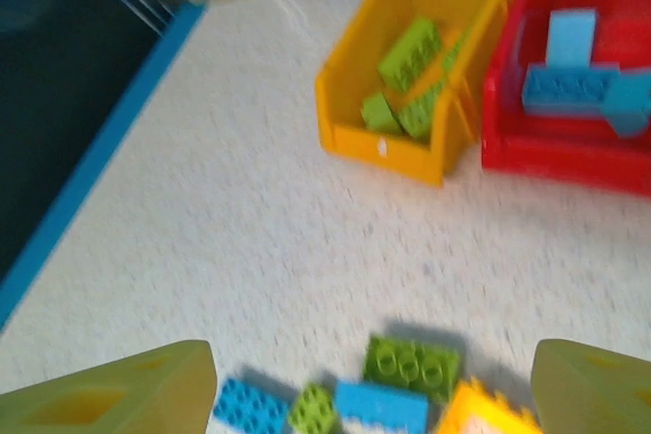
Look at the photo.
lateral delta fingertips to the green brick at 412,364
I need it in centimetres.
2.9 centimetres to the right

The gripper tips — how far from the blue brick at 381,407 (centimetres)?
21.4 centimetres

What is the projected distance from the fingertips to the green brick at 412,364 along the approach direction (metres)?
0.150 metres

